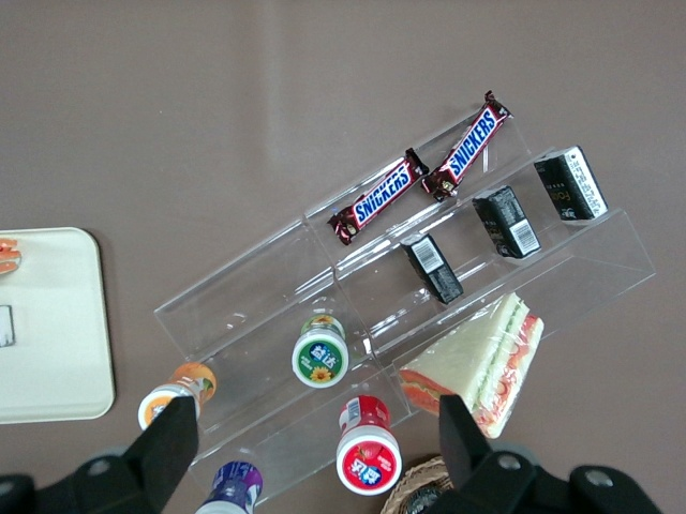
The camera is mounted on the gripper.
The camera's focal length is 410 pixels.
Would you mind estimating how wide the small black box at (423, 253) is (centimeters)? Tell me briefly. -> It's about 2.9 centimeters across.
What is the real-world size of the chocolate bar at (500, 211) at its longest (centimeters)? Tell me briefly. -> My estimate is 7.5 centimeters.
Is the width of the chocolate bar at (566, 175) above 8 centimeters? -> No
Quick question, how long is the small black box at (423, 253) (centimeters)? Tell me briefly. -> Approximately 7.8 centimeters.
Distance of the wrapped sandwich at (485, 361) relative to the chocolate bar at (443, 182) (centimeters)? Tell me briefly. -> Straight line: 24.5 centimeters.
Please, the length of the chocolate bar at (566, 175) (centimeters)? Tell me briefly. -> That's around 7.5 centimeters.
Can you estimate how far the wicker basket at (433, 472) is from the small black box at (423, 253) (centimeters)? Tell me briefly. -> approx 32.1 centimeters
